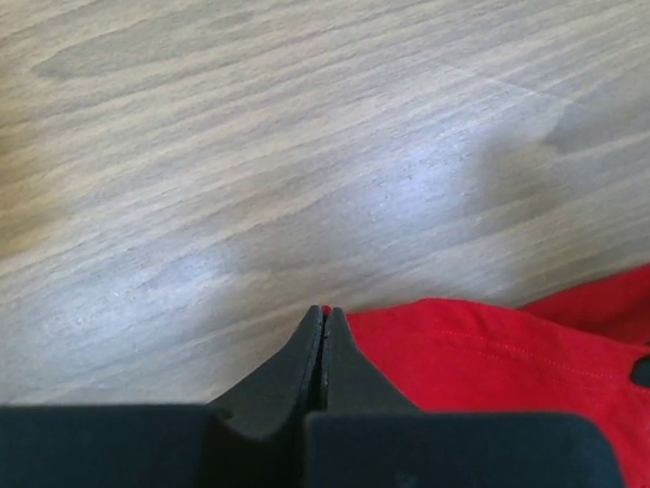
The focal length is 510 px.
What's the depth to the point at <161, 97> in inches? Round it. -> 8 in
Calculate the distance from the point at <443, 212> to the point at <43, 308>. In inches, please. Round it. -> 7 in
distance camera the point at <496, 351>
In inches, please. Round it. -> 8 in
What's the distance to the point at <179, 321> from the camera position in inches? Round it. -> 8 in
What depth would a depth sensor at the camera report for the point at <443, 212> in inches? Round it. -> 9 in
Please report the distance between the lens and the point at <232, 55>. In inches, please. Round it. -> 8 in
